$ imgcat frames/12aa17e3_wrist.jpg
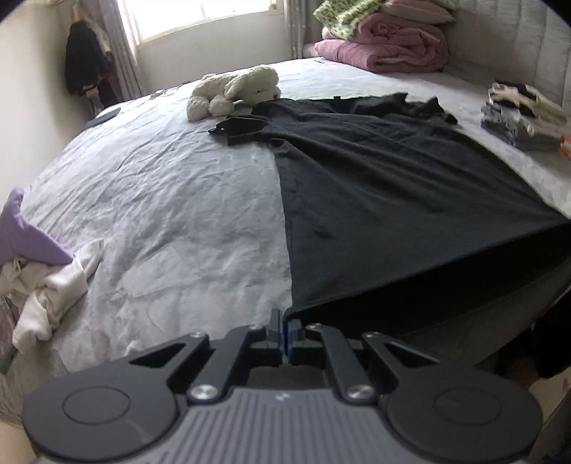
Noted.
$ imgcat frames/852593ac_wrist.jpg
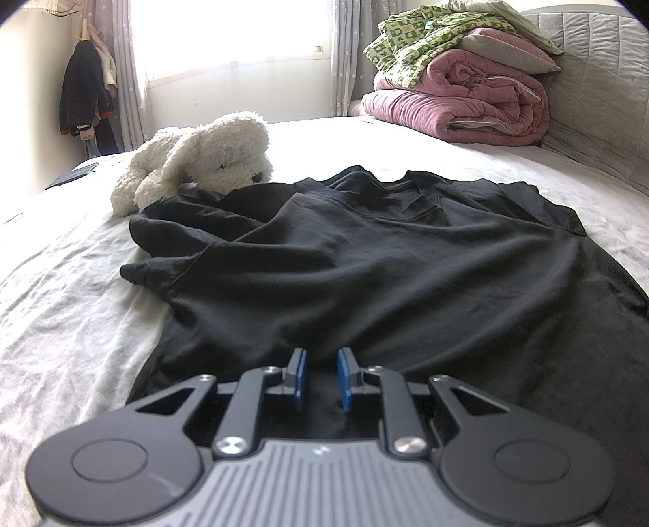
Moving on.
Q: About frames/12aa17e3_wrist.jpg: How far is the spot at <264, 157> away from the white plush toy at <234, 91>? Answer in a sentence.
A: Taking depth into account, the spot at <264, 157> and the white plush toy at <234, 91> are 13.4 inches apart.
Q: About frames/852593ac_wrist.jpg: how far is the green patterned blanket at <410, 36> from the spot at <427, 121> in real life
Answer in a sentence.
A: The vector from the spot at <427, 121> to the green patterned blanket at <410, 36> has a length of 16.4 inches.
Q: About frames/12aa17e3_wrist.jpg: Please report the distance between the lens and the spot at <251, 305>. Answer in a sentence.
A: In camera coordinates, the spot at <251, 305> has a depth of 9.2 inches.
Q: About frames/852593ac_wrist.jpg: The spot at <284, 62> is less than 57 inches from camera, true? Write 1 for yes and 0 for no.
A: 0
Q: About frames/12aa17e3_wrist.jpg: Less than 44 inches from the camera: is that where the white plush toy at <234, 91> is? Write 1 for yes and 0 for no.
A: 1
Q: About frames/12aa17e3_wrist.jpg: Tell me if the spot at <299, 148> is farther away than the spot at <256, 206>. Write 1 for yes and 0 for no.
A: 1
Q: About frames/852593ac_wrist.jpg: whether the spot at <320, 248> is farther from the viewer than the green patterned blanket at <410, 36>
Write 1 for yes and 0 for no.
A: 0
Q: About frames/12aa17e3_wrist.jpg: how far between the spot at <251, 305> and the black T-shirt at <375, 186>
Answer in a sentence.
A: The estimated distance from the black T-shirt at <375, 186> to the spot at <251, 305> is 8.6 inches.
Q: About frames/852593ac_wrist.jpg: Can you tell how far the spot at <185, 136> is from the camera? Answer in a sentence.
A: The distance from the camera to the spot at <185, 136> is 13.7 inches.
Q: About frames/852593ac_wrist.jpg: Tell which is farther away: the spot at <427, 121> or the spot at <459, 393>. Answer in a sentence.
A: Between the spot at <427, 121> and the spot at <459, 393>, the one lying at greater depth is the spot at <427, 121>.
